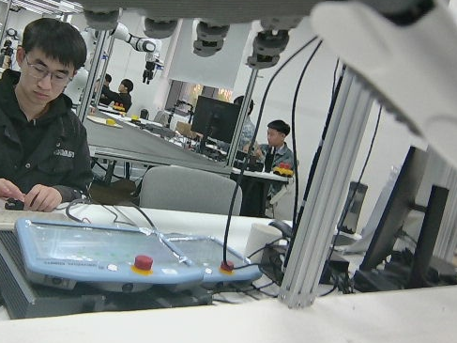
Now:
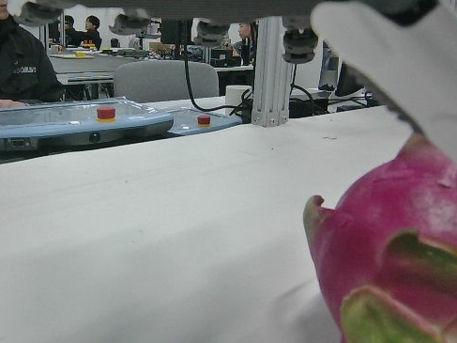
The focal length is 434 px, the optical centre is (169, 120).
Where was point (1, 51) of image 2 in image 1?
[47, 131]
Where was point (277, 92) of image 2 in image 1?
[308, 276]
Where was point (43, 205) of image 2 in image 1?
out of view
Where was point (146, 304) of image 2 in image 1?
out of view
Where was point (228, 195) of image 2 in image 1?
out of view
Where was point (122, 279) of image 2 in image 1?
out of view
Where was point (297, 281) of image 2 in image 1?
out of view
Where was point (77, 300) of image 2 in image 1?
out of view
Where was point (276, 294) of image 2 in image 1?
out of view
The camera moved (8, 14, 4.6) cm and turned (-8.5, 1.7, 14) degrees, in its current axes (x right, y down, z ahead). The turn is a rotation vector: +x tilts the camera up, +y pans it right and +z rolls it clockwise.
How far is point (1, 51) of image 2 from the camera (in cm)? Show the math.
Match in image 1: (47, 131)
Lens distortion: small
With the camera's turn undone = (47, 131) rotated by (8.5, -1.7, -14) degrees = (31, 98)
Shift in y = 98 − 51 = 47 px
Pixels from centre = 98 − 120 = -22 px
Depth = (focal length × move down − pixels from centre × move ahead) / shift = (434 × 14 − (-22) × 4.6) / 47 = (6076 − (-101.2)) / 47 = 6177.2 / 47 = 131.4 cm
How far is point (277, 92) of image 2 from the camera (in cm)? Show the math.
Match in image 1: (308, 276)
Lens distortion: small
With the camera's turn undone = (308, 276) rotated by (8.5, -1.7, -14) degrees = (314, 172)
Shift in y = 172 − 92 = 80 px
Pixels from centre = 172 − 120 = 52 px
Depth = (focal length × move down − pixels from centre × move ahead) / shift = (434 × 14 − 52 × 4.6) / 80 = (6076 − 239.2) / 80 = 5836.8 / 80 = 73.0 cm
